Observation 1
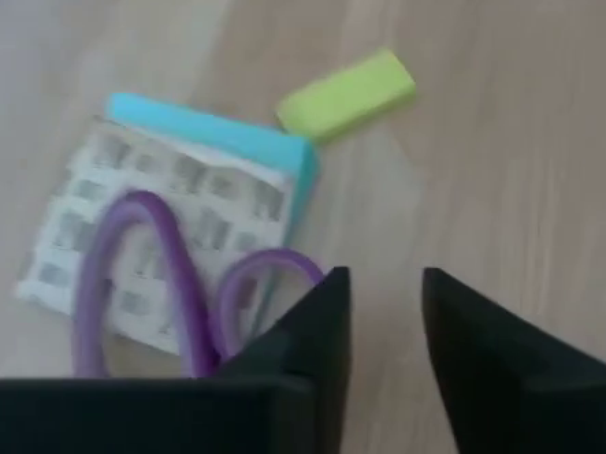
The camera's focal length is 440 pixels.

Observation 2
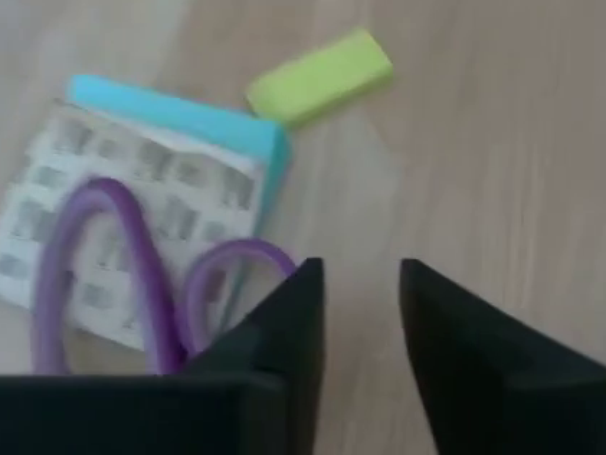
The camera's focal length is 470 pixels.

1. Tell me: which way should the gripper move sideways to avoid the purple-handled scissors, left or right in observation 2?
right
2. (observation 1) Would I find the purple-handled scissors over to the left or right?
left
